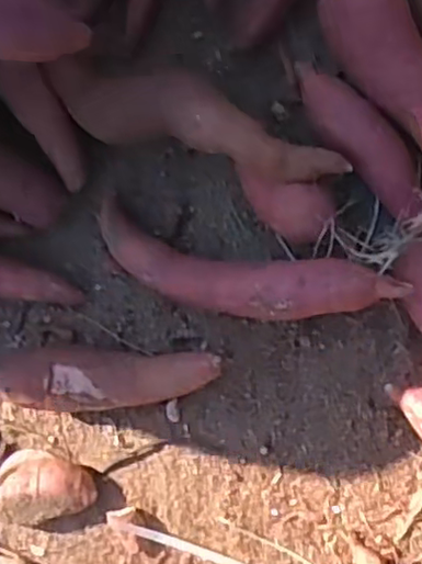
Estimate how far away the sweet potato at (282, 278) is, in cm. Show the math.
Edge pixels: (102, 203), (410, 292)
Actual size: about 18.6 cm
Size in pixels = sqrt((410 - 102)^2 + (292 - 203)^2) = 321 px
Focal length: about 710 px
Distance from the camera = focal length * actual size / size in pixels = 710 * 18.6 / 321 = 41.1 cm
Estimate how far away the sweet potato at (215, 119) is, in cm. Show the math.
Edge pixels: (55, 91), (341, 156)
Actual size: about 17.0 cm
Size in pixels = sqrt((341 - 55)^2 + (156 - 91)^2) = 293 px
Distance from the camera = focal length * actual size / size in pixels = 710 * 17.0 / 293 = 41.2 cm
